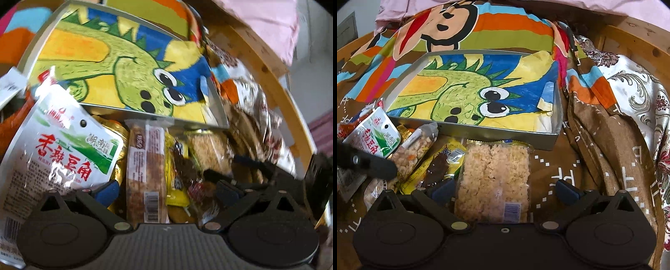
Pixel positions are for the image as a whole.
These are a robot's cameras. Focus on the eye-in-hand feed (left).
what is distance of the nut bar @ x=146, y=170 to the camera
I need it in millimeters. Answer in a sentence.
In camera coordinates, the nut bar @ x=146, y=170 has a depth of 146 mm.
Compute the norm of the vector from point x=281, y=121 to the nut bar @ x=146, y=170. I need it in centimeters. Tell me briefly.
Straight-line distance, point x=281, y=121 to the nut bar @ x=146, y=170: 44.9 cm.
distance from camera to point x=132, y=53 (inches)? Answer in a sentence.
Along the camera's viewing axis, point x=132, y=53 is 9.6 in out.
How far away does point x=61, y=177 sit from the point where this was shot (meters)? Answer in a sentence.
From the viewpoint of this photo, point x=61, y=177 is 0.098 m away.
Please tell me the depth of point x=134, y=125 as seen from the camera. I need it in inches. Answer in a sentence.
Point x=134, y=125 appears at a camera distance of 6.7 in.
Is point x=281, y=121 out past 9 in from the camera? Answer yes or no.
Yes
